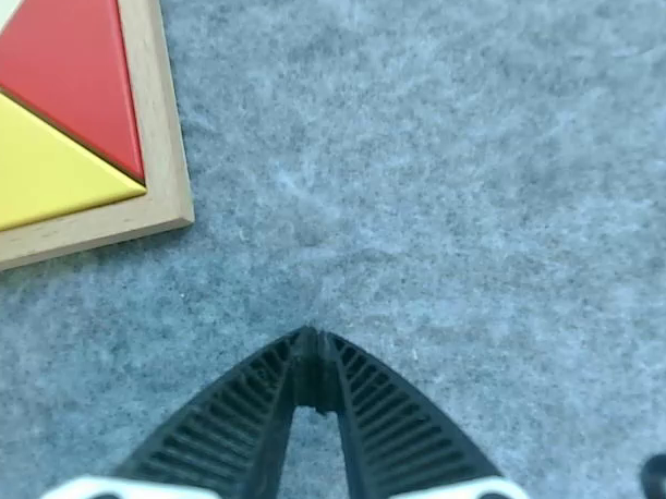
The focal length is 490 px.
Input: Does the surface at (451, 31) appear deeper in the image than the surface at (437, 427)? Return a boolean.
Output: True
Input: Is the surface at (257, 165) more distant from the camera than 10 inches? Return a boolean.
Output: False
Input: Straight-line distance, the surface at (372, 37) to the surface at (451, 31) in inches?
Output: 0.9
Input: How far does the camera sit from the surface at (203, 356) in inches?
Output: 5.5
Input: For this image, determine the depth of the surface at (70, 276). I need it in inches.
Output: 5.9
Input: Can you tell how far the surface at (372, 37) is from the camera in inches?
Output: 5.7
Input: Measure the surface at (70, 276) to the surface at (257, 165), straight line. I need it in inches.
Output: 2.6
Input: the depth at the surface at (472, 143) in inches?
Output: 5.3
